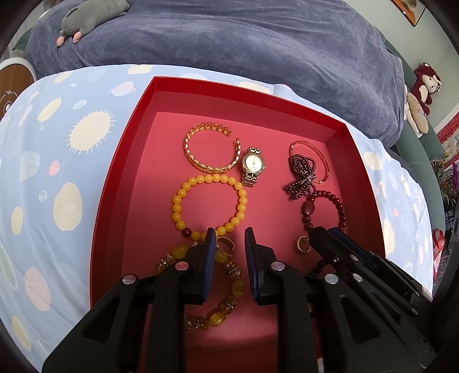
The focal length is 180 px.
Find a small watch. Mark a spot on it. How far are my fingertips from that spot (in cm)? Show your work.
Where the fingertips would meet: at (229, 232), depth ~ 13.1 cm
Small watch: at (254, 165), depth ~ 16.2 cm
Ahead = object depth - fingertip depth = 16.2 - 13.1 = 3.1 cm
Right of the fingertips ~ 2.3 cm
Down from the fingertips ~ -5.5 cm
Straight-line distance = sqrt(ahead**2 + right**2 + down**2) = sqrt(3.1**2 + 2.3**2 + (-5.5)**2) = 6.7 cm
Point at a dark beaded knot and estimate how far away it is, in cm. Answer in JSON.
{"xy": [301, 166], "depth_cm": 18.3}
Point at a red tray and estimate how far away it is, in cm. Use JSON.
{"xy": [134, 232], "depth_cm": 12.4}
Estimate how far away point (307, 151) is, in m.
0.211
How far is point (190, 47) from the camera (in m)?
0.482
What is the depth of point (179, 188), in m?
0.149
